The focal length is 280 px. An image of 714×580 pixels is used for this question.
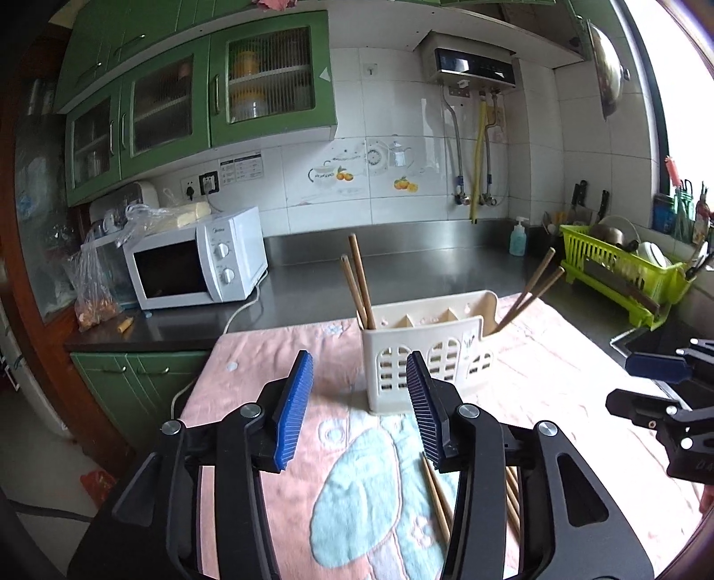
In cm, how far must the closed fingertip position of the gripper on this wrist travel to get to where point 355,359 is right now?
36.7

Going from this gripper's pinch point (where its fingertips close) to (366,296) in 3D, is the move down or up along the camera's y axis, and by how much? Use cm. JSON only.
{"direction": "up", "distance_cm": 2.6}

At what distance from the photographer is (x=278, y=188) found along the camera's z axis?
0.995m

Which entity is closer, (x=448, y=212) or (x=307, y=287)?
(x=307, y=287)

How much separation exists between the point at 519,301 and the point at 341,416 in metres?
0.288

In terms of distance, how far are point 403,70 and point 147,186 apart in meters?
1.117

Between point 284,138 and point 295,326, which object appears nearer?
point 295,326

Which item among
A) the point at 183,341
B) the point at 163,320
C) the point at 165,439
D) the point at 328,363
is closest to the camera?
the point at 165,439

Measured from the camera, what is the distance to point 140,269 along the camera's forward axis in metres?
0.692

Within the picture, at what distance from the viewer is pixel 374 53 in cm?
81.0

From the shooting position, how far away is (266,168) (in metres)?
0.957

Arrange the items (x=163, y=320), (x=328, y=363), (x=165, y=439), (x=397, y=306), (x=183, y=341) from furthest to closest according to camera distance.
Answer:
1. (x=163, y=320)
2. (x=183, y=341)
3. (x=328, y=363)
4. (x=397, y=306)
5. (x=165, y=439)

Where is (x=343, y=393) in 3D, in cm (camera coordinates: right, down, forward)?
(-2.5, 16.4, 40.6)

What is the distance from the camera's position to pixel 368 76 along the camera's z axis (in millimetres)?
854

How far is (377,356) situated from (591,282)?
743 mm

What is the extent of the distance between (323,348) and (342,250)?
25.24 inches

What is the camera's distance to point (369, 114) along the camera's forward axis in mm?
923

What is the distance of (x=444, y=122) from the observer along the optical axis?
0.952m

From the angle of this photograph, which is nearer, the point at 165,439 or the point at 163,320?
the point at 165,439

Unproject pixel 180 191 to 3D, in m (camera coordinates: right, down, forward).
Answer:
(-0.750, -0.406, 0.925)

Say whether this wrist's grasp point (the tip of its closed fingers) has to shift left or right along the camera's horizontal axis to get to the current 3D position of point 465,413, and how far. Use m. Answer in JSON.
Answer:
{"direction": "right", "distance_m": 0.033}

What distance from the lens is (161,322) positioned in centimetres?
68.9

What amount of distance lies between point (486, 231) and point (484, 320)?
36.18 inches

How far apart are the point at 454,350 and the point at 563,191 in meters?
1.159

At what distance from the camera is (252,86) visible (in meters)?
0.629

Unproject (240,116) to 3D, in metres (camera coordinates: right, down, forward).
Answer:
(-0.376, -0.543, 0.685)

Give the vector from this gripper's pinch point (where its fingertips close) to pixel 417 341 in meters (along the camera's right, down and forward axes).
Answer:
(0.067, 0.026, 0.181)
